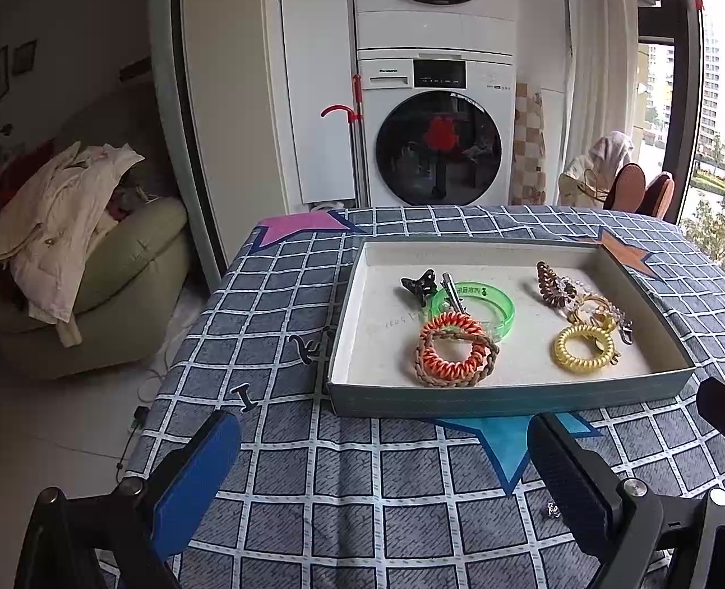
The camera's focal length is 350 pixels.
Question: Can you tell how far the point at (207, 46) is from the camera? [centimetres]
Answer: ~74.7 centimetres

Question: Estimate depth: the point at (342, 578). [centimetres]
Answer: ~13.7 centimetres

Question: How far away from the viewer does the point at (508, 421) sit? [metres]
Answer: ~0.208 metres

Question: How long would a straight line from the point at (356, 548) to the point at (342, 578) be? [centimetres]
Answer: ~2.0 centimetres

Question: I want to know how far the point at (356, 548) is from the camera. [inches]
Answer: ~6.0 inches

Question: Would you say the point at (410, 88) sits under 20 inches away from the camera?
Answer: nope

